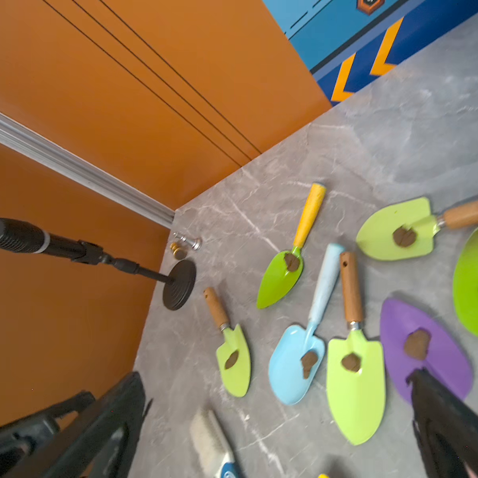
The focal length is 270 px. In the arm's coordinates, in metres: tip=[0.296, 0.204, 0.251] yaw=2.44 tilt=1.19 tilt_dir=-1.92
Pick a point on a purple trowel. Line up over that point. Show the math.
Purple trowel: at (414, 335)
Spot straight below the gripper: (450, 411)
Offset right in the image ~ -0.010 m
Offset up in the image ~ 0.061 m
Image right, in the arm's axes = (cos(yaw), sin(yaw)) = (cos(2.44), sin(2.44)) = (-0.764, 0.645)
Image up, in the arm's axes = (-sin(yaw), cos(yaw)) = (-0.645, -0.764)
Move = offset right * image right + offset up * image up = -0.010 * (-0.764, 0.645) + 0.061 * (-0.645, -0.764) = (-0.032, -0.053) m
Target = tip + move = (0.296, 0.204) + (-0.032, -0.053) = (0.264, 0.151) m
Distance to move = sqrt((-0.032)**2 + (-0.053)**2) = 0.062 m
Lined up before the move (within 0.02 m)? 0.062 >= 0.02, so no
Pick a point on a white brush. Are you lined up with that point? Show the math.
White brush: at (210, 443)
Spot straight below the gripper: (450, 411)
Offset right in the image ~ -0.308 m
Offset up in the image ~ -0.032 m
Image right, in the arm's axes = (cos(yaw), sin(yaw)) = (cos(2.44), sin(2.44)) = (-0.764, 0.645)
Image up, in the arm's axes = (-sin(yaw), cos(yaw)) = (-0.645, -0.764)
Move = offset right * image right + offset up * image up = -0.308 * (-0.764, 0.645) + (-0.032) * (-0.645, -0.764) = (0.256, -0.174) m
Target = tip + move = (0.296, 0.204) + (0.256, -0.174) = (0.552, 0.030) m
Distance to move = sqrt(0.256**2 + (-0.174)**2) = 0.310 m
Lined up (within 0.02 m)? 0.310 >= 0.02, so no
